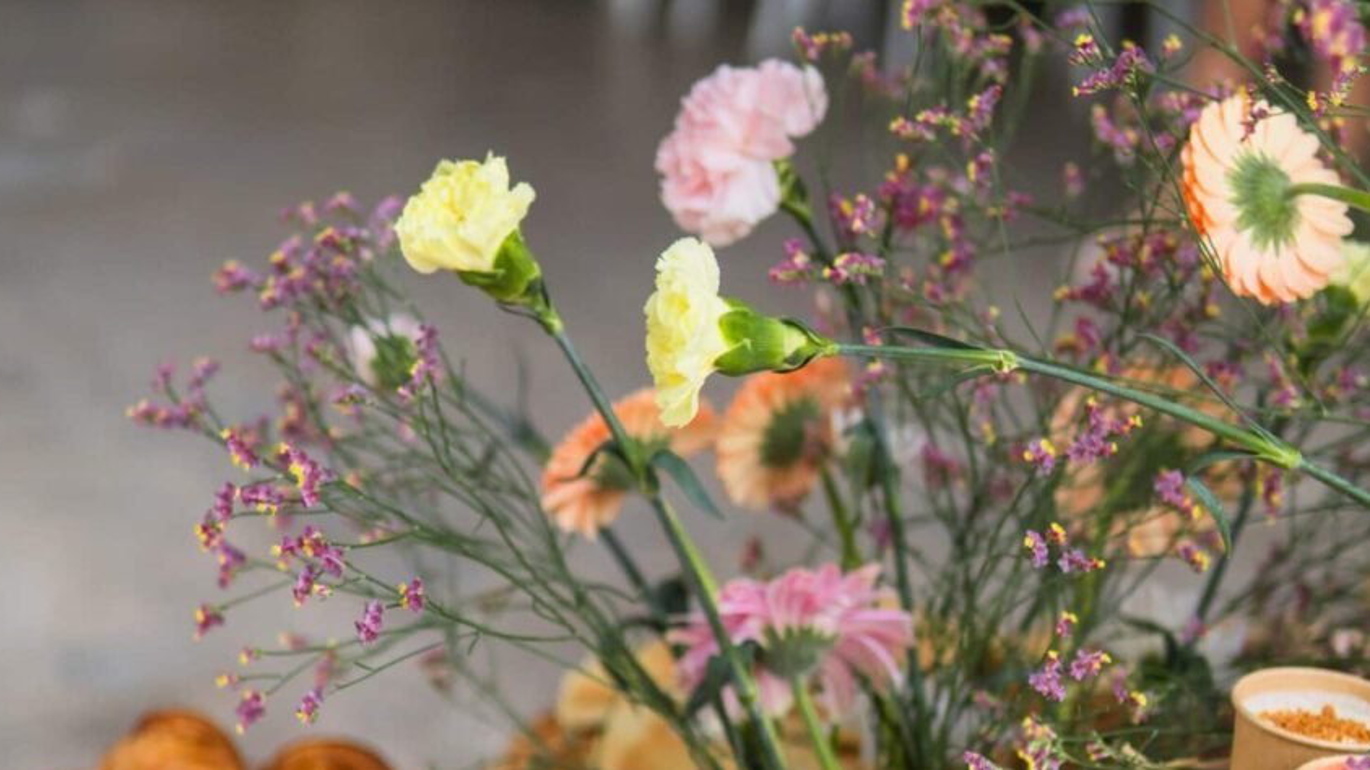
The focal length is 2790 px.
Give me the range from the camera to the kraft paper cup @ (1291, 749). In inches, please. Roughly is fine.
~38 inches
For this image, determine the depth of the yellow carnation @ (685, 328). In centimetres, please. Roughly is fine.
~85 centimetres
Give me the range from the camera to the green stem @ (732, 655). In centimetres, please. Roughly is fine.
~102 centimetres
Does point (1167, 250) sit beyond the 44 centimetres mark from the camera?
yes
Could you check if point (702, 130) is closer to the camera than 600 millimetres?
no
